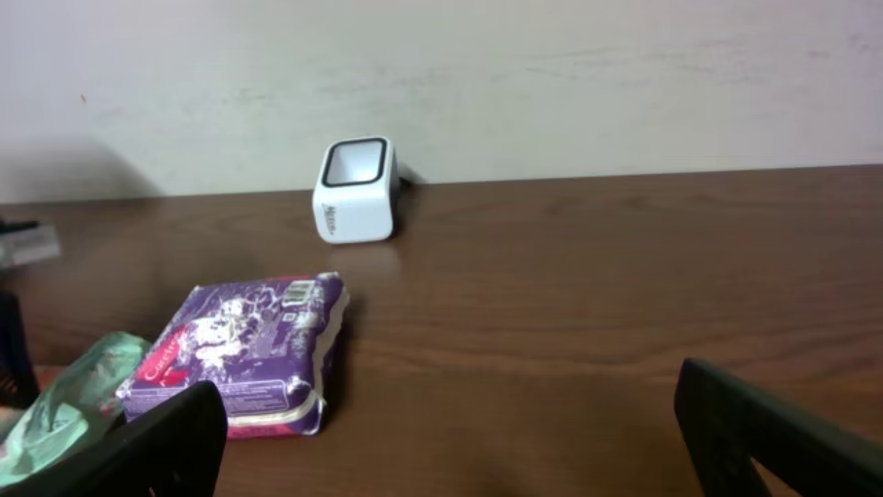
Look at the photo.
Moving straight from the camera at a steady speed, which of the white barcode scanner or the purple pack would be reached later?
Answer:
the white barcode scanner
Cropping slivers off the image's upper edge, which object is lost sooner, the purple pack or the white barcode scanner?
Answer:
the white barcode scanner
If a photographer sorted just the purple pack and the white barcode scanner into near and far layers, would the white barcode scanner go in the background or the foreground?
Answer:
the background
